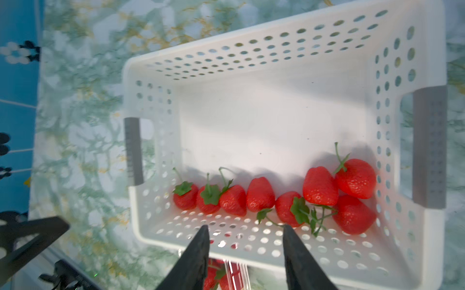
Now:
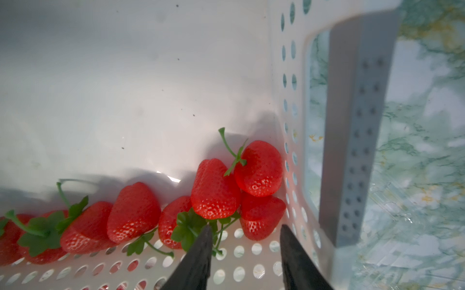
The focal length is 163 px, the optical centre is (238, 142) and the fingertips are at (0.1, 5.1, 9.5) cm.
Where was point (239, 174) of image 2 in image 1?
[340, 177]
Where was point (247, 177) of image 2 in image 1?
[347, 179]
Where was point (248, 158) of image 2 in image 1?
[348, 167]
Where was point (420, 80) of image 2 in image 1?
out of view
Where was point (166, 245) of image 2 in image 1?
[282, 218]
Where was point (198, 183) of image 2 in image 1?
[310, 179]
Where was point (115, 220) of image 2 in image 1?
[250, 195]
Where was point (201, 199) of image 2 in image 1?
[311, 189]
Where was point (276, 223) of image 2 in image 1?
[368, 226]
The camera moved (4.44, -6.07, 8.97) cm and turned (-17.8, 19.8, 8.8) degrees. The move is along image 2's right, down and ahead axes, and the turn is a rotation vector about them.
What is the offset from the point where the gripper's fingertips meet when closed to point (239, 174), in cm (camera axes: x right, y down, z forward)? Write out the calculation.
In image 1: (340, 177)
Lens distortion: small
With the camera's turn undone = (340, 177) rotated by (17.8, -19.8, -8.8) degrees = (273, 114)
Disparity in y = 114 - 174 = -60 px
Pixels from centre = 114 - 142 = -28 px
Depth = (focal length * move down - pixels from centre * move ahead) / disparity = (163 * (-6.07) - (-28) * 8.97) / (-60) = (-989.41 - (-251.16)) / (-60) = -738.25 / (-60) = 12.3 cm
Right of the camera = (x - centre x) * depth / focal length = (239 - 238) * 12.3 / 163 = 0.1 cm
Down from the camera = (y - centre y) * depth / focal length = (174 - 142) * 12.3 / 163 = 2.4 cm
Offset = (right, down, depth) - fingertips = (0.1, 2.4, 12.3) - (0.1, 5.1, 9.5) = (0.0, -2.7, 2.8) cm
Between the fingers? no
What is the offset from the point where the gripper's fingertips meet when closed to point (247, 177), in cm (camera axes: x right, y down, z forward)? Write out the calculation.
In image 1: (347, 179)
Lens distortion: small
With the camera's turn undone = (347, 179) rotated by (17.8, -19.8, -8.8) degrees = (278, 115)
Disparity in y = 115 - 177 = -62 px
Pixels from centre = 115 - 142 = -27 px
Depth = (focal length * move down - pixels from centre * move ahead) / disparity = (163 * (-6.07) - (-27) * 8.97) / (-62) = (-989.41 - (-242.19)) / (-62) = -747.22 / (-62) = 12.1 cm
Right of the camera ~ 0.6 cm
Down from the camera ~ 2.4 cm
Offset = (right, down, depth) - fingertips = (0.6, 2.4, 12.1) - (0.1, 5.1, 9.5) = (0.5, -2.7, 2.6) cm
Between the fingers? no
